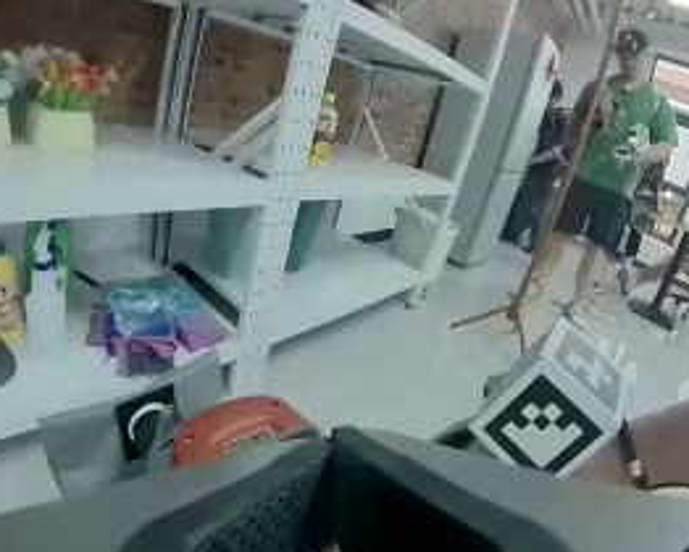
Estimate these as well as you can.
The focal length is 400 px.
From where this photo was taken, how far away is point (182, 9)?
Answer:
About 972 millimeters from the camera.
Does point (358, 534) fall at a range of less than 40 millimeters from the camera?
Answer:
No
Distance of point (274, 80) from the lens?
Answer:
Roughly 1450 millimeters.
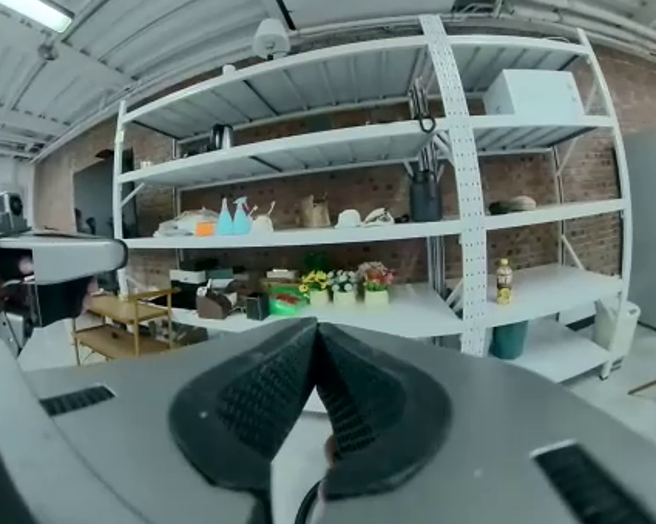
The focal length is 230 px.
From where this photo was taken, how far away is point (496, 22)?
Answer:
About 947 millimeters from the camera.
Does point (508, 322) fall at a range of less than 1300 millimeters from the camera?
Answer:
Yes
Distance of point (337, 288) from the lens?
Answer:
Roughly 1211 millimeters.
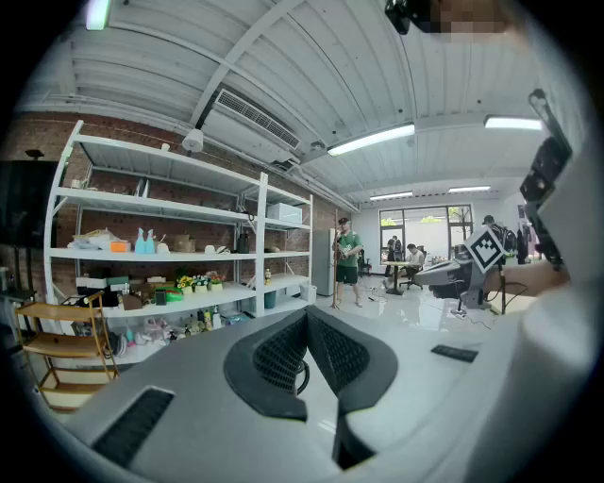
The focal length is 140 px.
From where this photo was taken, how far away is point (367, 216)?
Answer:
About 5467 millimeters from the camera.
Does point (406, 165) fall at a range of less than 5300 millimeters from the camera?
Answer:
Yes
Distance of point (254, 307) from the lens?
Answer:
Roughly 1774 millimeters.
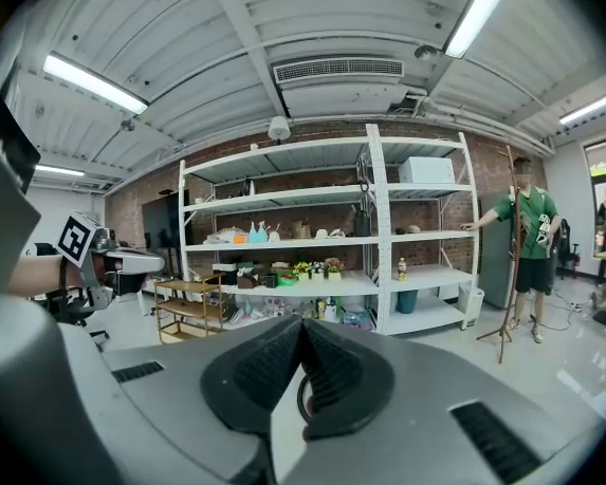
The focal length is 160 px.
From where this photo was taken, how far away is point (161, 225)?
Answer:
About 1741 millimeters from the camera.
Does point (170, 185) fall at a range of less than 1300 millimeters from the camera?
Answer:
No
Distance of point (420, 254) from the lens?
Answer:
Roughly 1735 millimeters.
